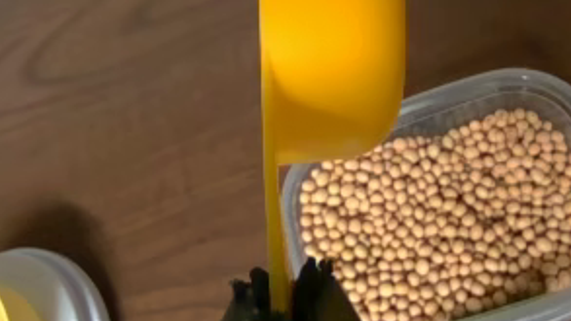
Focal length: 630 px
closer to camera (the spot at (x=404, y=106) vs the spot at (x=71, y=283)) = spot at (x=404, y=106)
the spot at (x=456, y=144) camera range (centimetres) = 33.4
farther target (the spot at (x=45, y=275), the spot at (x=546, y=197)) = spot at (x=45, y=275)
